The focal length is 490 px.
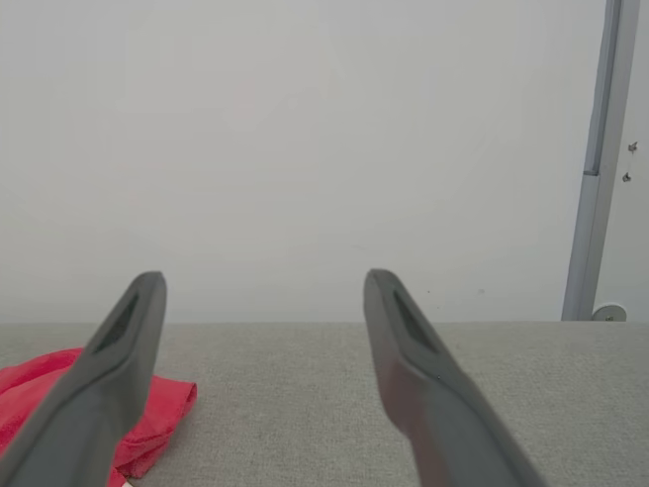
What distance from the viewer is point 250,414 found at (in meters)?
0.372

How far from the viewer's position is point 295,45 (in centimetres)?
53.0

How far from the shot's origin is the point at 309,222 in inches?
24.25

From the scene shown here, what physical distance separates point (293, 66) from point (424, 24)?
147mm

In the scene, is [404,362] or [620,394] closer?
[404,362]

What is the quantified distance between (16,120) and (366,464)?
547 millimetres

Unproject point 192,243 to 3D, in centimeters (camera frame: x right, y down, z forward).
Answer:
(-17.2, 0.2, 62.4)

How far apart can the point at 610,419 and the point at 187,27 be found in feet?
1.715

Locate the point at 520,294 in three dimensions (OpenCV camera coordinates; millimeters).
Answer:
(243, 62, 661)

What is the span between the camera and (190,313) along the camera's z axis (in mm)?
664

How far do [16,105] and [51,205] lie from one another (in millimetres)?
134

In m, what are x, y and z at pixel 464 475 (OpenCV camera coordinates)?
(0.018, 0.030, 0.070)

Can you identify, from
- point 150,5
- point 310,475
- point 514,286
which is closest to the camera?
point 310,475

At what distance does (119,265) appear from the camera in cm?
63.4

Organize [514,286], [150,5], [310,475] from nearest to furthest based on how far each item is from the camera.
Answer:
[310,475], [150,5], [514,286]

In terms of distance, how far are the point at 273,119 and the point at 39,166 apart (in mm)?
308

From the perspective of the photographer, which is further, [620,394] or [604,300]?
[604,300]

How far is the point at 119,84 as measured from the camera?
0.540 m

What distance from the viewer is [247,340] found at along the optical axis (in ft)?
1.539

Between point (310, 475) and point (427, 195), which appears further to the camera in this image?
point (427, 195)

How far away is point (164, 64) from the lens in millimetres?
533

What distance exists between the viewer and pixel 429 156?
586 mm

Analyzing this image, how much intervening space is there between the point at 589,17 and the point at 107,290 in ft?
2.158
